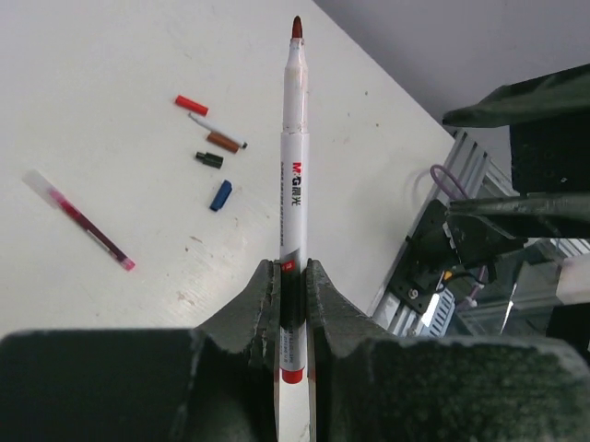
Prompt: What's the distance from my viewpoint to the spot at 252,348? Roughly is fine.
Response: 6cm

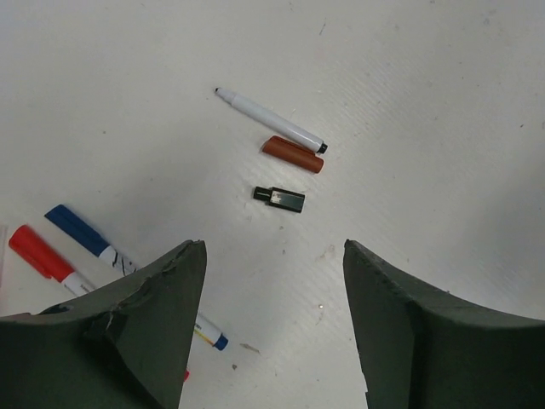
Prompt: What's the distance from my viewpoint to the spot at 252,159? Roughly is fine.
Response: 23cm

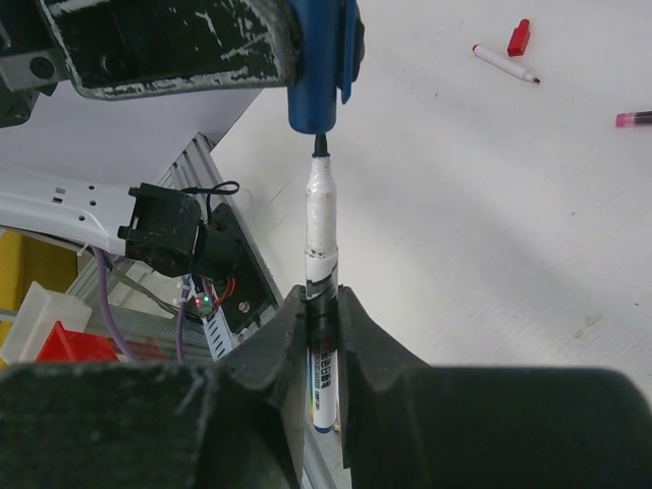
Prompt: What's the distance from my viewpoint to the spot at 404,257? Roughly is fine.
Response: 37cm

